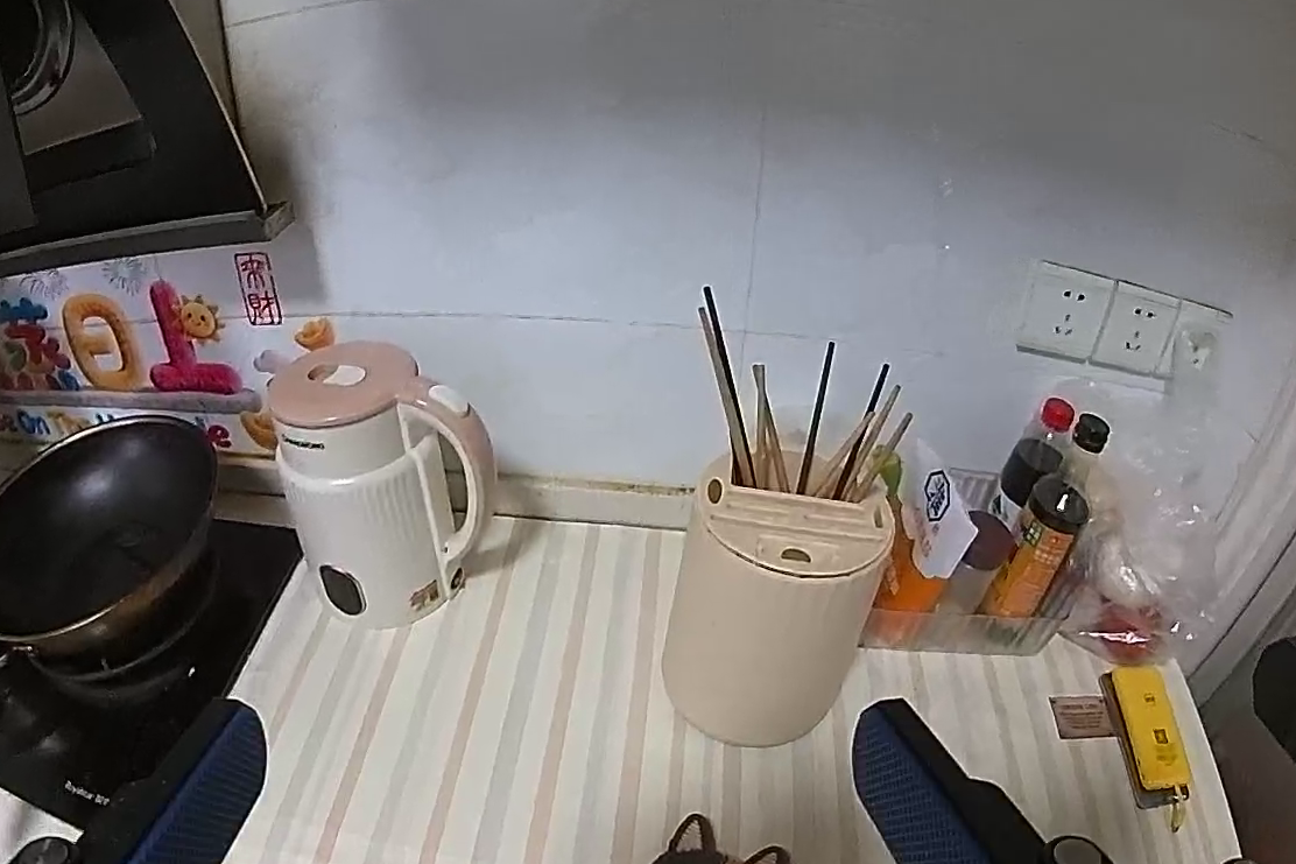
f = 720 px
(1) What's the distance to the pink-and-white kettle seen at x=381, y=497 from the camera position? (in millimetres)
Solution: 568
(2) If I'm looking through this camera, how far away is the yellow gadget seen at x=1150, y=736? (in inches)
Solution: 19
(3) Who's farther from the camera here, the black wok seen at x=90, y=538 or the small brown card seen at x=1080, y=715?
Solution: black wok
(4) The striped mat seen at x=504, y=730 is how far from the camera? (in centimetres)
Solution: 57
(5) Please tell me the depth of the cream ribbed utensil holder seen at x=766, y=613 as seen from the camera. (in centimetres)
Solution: 45
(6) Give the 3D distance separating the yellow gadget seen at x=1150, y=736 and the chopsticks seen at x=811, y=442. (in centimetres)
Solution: 46
